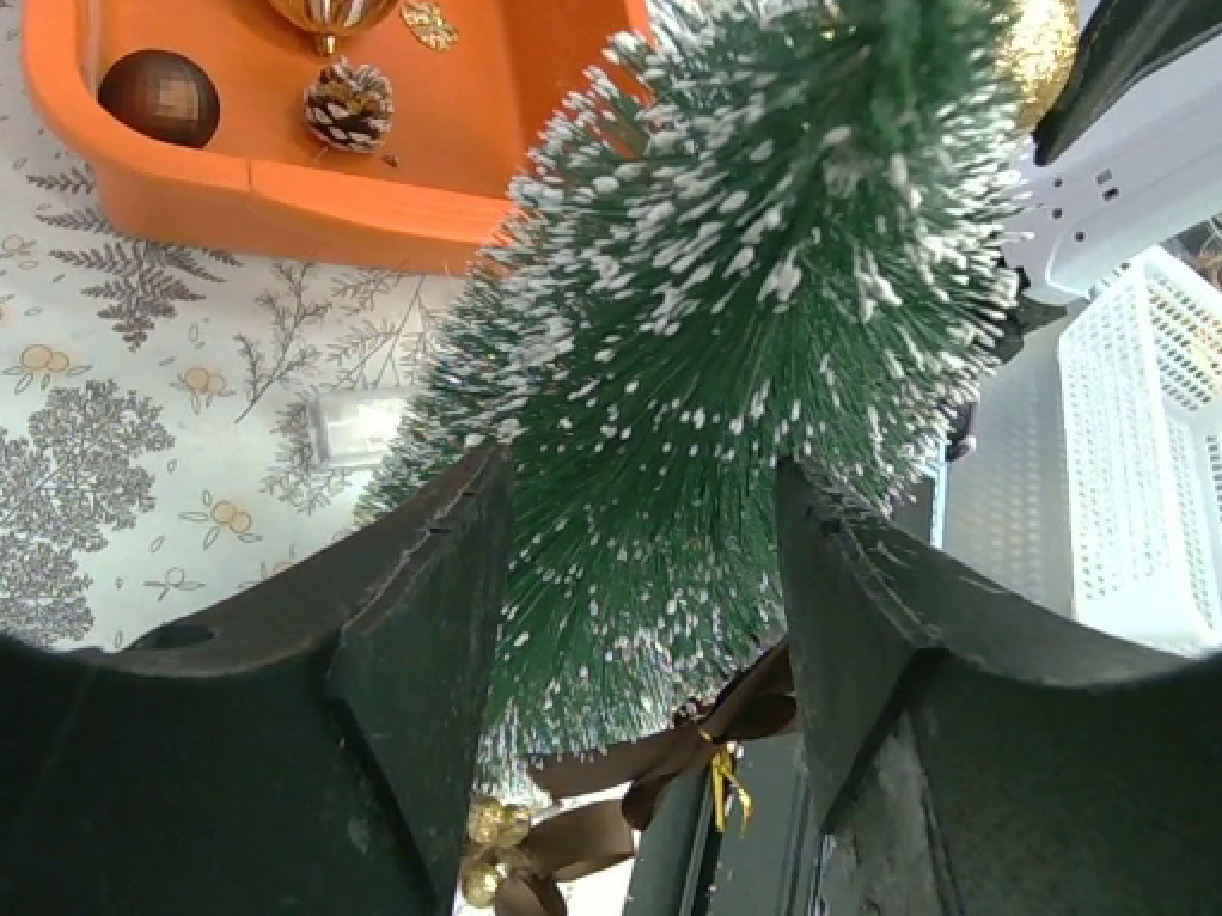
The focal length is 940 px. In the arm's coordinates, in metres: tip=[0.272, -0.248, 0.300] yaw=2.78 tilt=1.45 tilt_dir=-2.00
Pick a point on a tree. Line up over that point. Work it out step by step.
Tree: pixel (744, 297)
Going straight down, the gripper lands at: (609, 492)
Gap right in the picture ≈ -0.004 m
Gap up in the picture ≈ 0.011 m
Picture right, in the arm's axes = (cos(yaw), sin(yaw)) = (cos(2.78), sin(2.78)) = (-0.935, 0.354)
Picture up, in the arm's axes = (-sin(yaw), cos(yaw)) = (-0.354, -0.935)
Move = gap right * picture right + gap up * picture up = -0.004 * (-0.935, 0.354) + 0.011 * (-0.354, -0.935) = (0.000, -0.012) m
Target = tip + move = (0.272, -0.248) + (0.000, -0.012) = (0.272, -0.260) m
Length of the move = sqrt(0.000^2 + (-0.012)^2) = 0.012 m
Already lined up (within 0.02 m)? 0.012 < 0.02, so yes
